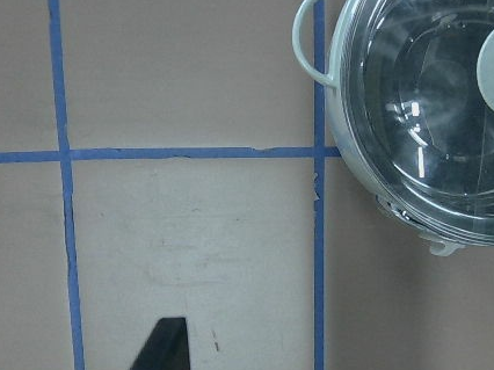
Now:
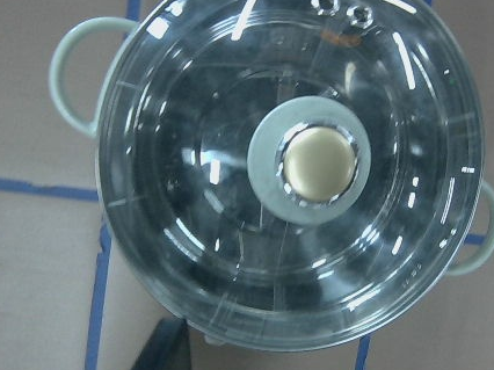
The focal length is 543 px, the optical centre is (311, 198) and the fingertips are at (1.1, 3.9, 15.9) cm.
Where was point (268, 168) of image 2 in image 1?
out of view
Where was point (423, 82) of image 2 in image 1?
out of view
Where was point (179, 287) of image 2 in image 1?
[421, 202]
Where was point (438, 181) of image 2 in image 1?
out of view
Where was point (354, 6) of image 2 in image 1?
out of view
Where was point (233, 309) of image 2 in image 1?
[467, 217]
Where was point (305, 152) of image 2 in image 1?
out of view
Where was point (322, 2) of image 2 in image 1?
out of view
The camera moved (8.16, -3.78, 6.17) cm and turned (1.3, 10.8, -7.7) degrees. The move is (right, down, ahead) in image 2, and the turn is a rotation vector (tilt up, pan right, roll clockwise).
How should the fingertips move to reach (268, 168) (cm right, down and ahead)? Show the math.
Same point in image 1: out of view, so can't triangulate
Estimated depth ~ 28.3 cm
Right of the camera = (x - centre x) * depth / focal length = (268 - 311) * 28.3 / 543 = -2.2 cm
Down from the camera = (y - centre y) * depth / focal length = (168 - 198) * 28.3 / 543 = -1.6 cm
Offset = (right, down, depth) - fingertips = (-2.2, -1.6, 28.3) - (1.1, 3.9, 15.9) = (-3.3, -5.5, 12.4) cm
Would closing now pinch that exact spot? no
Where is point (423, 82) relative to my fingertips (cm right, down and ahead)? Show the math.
Same point in image 1: out of view, so can't triangulate
Estimated depth ~ 34.8 cm
Right of the camera = (x - centre x) * depth / focal length = (423 - 311) * 34.8 / 543 = 7.2 cm
Down from the camera = (y - centre y) * depth / focal length = (82 - 198) * 34.8 / 543 = -7.4 cm
Offset = (right, down, depth) - fingertips = (7.2, -7.4, 34.8) - (1.1, 3.9, 15.9) = (6.1, -11.3, 18.9) cm
Would closing now pinch that exact spot? no
